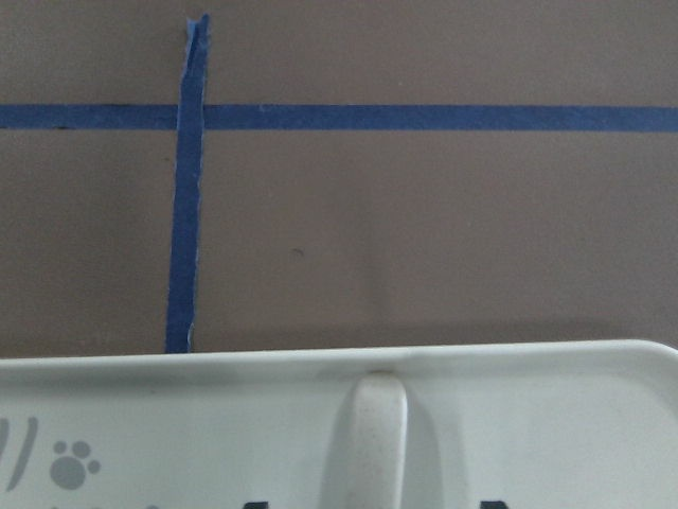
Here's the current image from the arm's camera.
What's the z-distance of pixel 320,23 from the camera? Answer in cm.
Approximately 19.0 cm.
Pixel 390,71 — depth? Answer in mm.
Roughly 187 mm.
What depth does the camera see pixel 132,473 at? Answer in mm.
Pixel 132,473 sits about 160 mm away.
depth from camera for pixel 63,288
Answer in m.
0.174 m.
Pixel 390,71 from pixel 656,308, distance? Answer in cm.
The distance is about 12.9 cm.
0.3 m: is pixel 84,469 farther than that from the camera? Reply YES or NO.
NO
